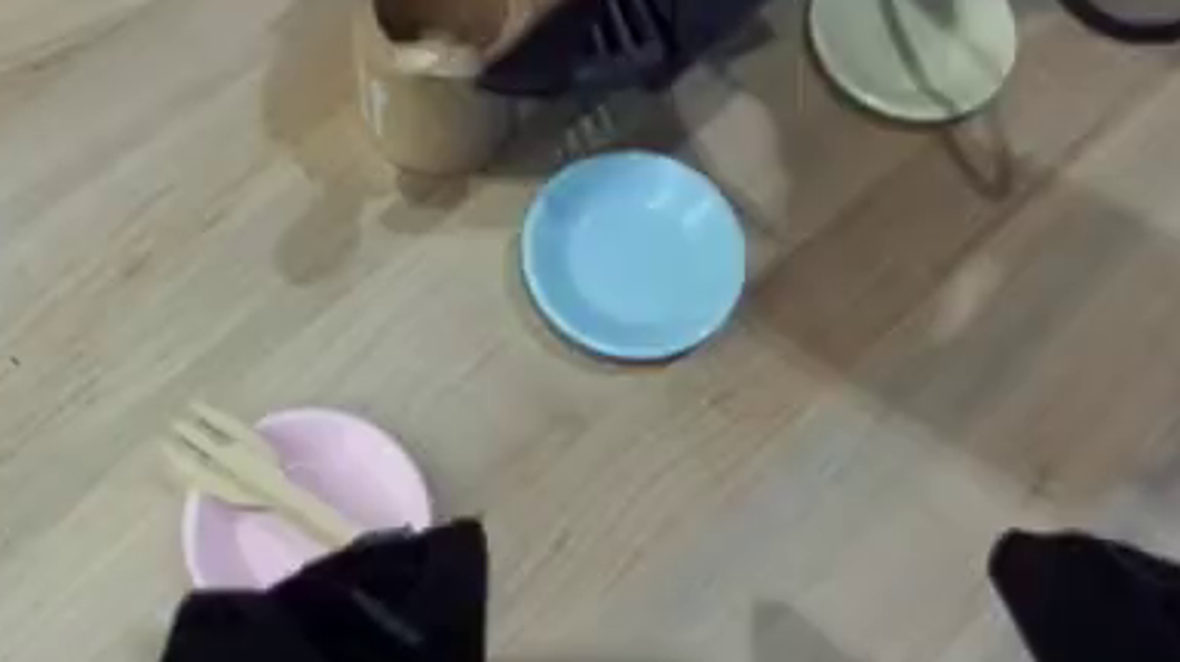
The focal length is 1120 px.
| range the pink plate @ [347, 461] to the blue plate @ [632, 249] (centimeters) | 12.8 |
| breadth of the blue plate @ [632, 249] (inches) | 3.0 |
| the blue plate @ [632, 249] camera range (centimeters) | 40.0 |
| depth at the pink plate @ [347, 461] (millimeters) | 368 |
